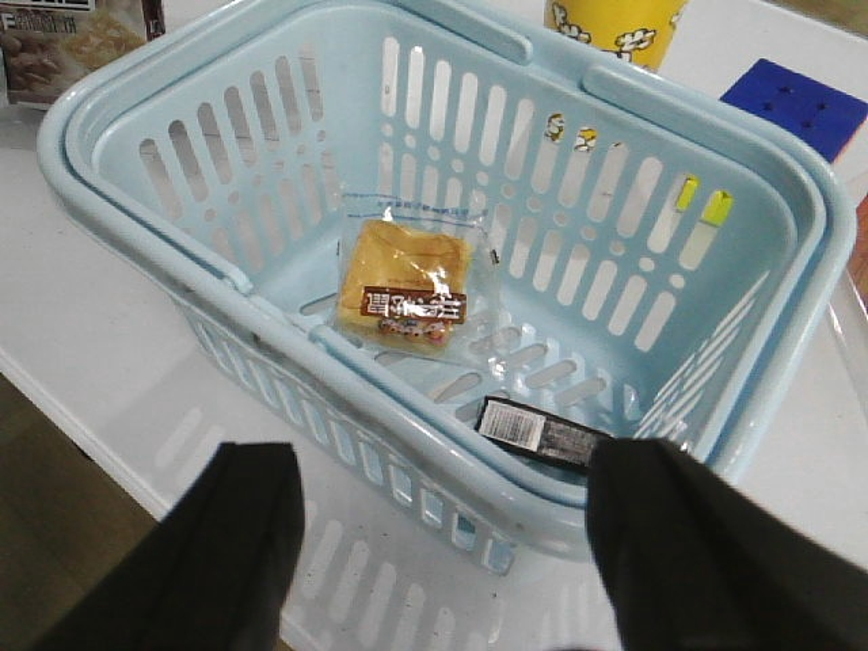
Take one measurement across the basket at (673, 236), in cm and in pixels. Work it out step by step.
True size: about 30.9 cm
Edges: (79, 85), (770, 414)
Size in the image = sqrt((770 - 79)^2 + (414 - 85)^2) = 765 px
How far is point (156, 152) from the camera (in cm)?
34.4
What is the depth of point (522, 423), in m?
0.35
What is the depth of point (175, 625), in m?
0.07
